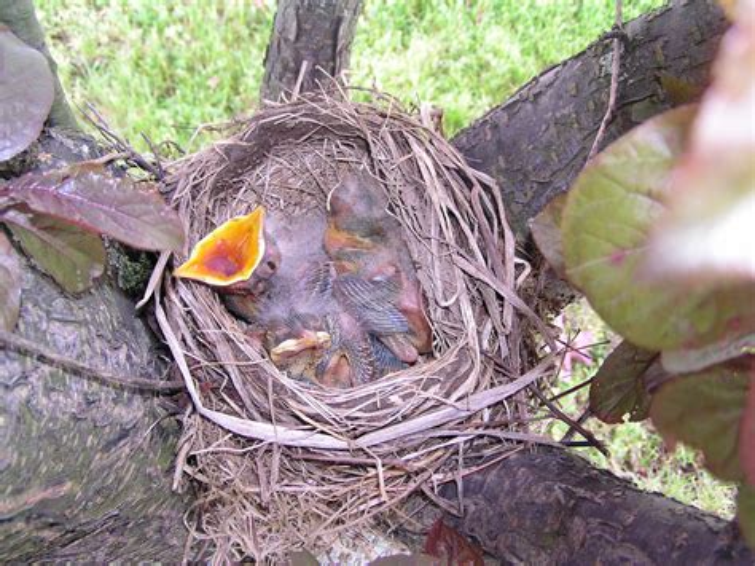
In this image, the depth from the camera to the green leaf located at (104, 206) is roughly 33.8 cm.
